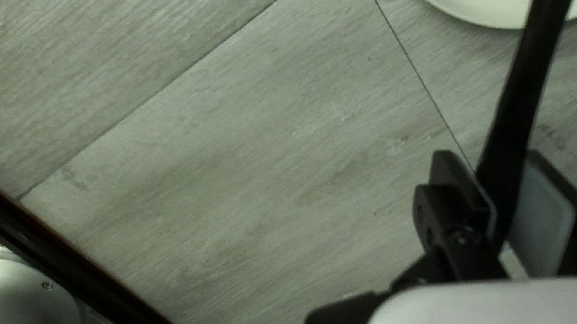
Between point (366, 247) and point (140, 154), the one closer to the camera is point (140, 154).
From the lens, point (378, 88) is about 33 cm away.
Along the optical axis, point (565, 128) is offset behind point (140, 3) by 6 cm.
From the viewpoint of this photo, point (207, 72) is 32 cm away.
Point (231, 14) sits 30 cm from the camera.
